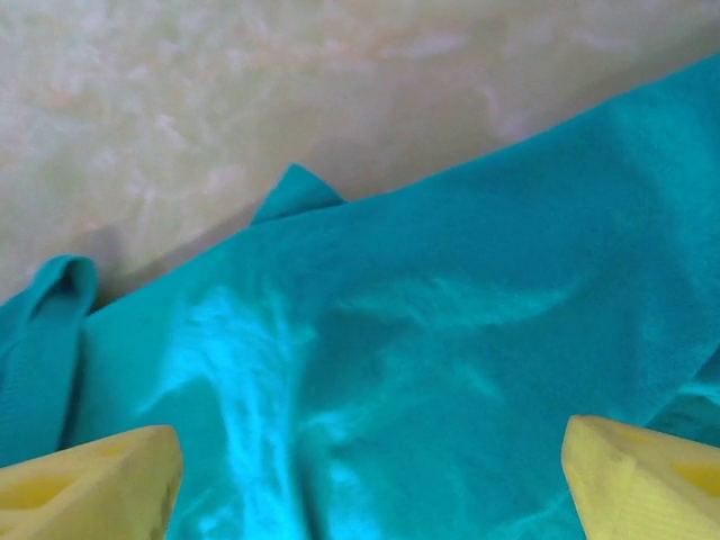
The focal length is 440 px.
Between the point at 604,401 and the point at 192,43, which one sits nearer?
the point at 604,401

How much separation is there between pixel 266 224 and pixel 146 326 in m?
0.067

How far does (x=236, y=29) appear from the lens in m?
0.189

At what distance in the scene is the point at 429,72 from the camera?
152 millimetres

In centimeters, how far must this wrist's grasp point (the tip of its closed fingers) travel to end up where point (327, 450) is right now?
4.4

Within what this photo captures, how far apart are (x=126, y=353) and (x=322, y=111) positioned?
122 millimetres

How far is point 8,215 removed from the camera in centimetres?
25.3

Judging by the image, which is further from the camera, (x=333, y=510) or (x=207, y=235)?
(x=207, y=235)

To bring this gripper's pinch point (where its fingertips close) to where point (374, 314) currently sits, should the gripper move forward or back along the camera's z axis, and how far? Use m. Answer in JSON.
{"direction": "forward", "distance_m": 0.034}

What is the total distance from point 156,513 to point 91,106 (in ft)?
0.722

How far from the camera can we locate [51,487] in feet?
0.236

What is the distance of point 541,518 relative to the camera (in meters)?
0.114

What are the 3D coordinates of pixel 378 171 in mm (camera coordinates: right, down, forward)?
(6, -36, 158)

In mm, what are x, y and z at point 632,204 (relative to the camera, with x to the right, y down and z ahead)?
(71, -18, 115)

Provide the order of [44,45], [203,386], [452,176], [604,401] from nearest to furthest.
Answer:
[604,401]
[452,176]
[203,386]
[44,45]

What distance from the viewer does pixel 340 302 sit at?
128 mm

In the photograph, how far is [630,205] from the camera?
0.115 meters

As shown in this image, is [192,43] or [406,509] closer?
[406,509]

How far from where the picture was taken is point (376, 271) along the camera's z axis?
12.6 centimetres

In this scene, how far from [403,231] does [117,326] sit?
0.406 feet

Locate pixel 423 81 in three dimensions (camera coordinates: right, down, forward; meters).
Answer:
(0.021, -0.066, 0.153)

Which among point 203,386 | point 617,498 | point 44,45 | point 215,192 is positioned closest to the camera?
point 617,498

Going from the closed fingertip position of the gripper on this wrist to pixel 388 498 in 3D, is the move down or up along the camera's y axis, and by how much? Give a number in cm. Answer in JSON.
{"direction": "down", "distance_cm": 3.0}

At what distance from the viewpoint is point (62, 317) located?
189mm

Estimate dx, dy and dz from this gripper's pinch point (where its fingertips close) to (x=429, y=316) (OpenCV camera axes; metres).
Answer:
(0.017, -0.023, 0.031)

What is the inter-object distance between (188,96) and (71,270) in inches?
3.70

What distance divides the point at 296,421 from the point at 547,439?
2.78 inches
